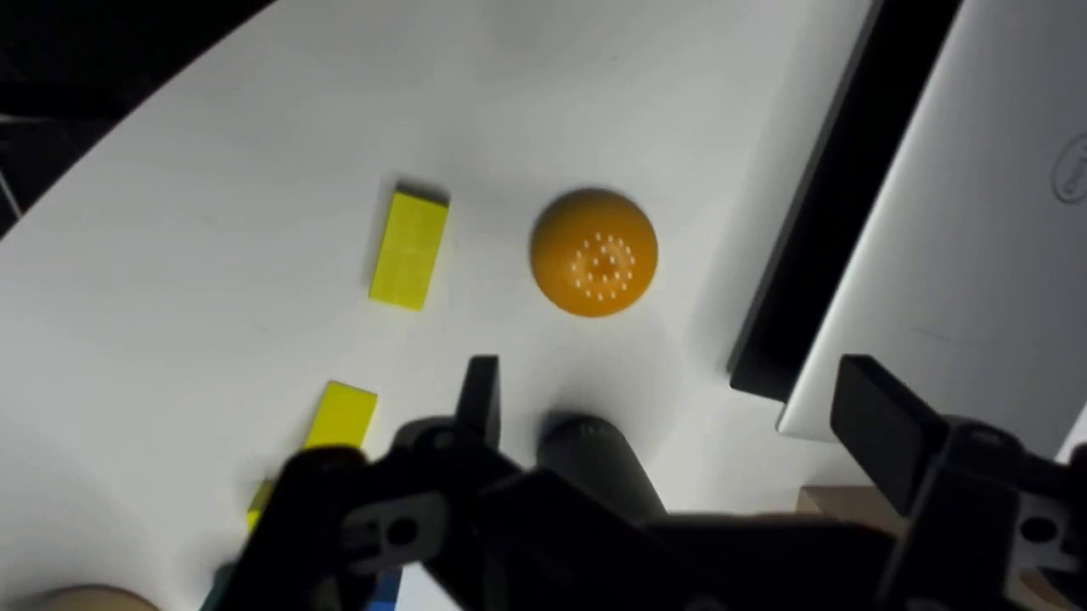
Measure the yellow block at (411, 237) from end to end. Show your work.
Physical span ≈ 5.8 cm
Opposite edges: (395, 304), (421, 198)
Span in pixels = sqrt((421 - 395)^2 + (304 - 198)^2) = 109 px
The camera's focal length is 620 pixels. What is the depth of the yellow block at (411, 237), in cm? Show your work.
Depth = focal length * physical span / span in pixels = 620 * 5.8 / 109 = 33.0 cm
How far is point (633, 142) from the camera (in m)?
0.332
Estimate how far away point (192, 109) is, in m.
0.305
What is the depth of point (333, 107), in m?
0.311
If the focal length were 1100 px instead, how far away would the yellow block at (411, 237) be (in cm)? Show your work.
Depth = focal length * physical span / span in pixels = 1100 * 5.8 / 109 = 58.5 cm
